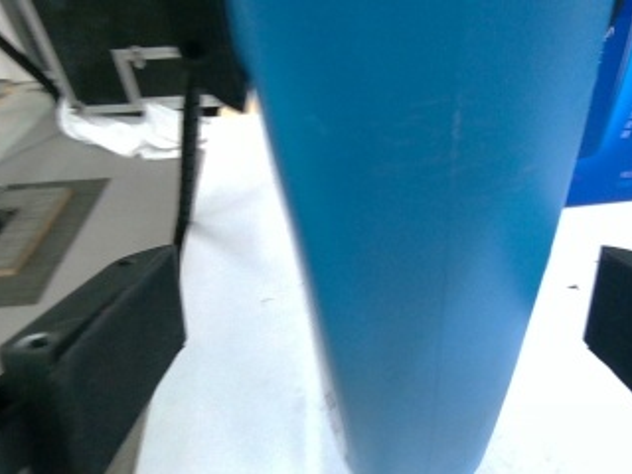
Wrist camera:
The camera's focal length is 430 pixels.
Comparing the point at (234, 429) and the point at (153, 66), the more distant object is the point at (153, 66).
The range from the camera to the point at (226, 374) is 9.4 inches.
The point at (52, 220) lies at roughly 55.6 inches from the camera.
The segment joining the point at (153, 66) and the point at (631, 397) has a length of 70.2 inches.
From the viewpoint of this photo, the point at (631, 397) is 8.1 inches away.
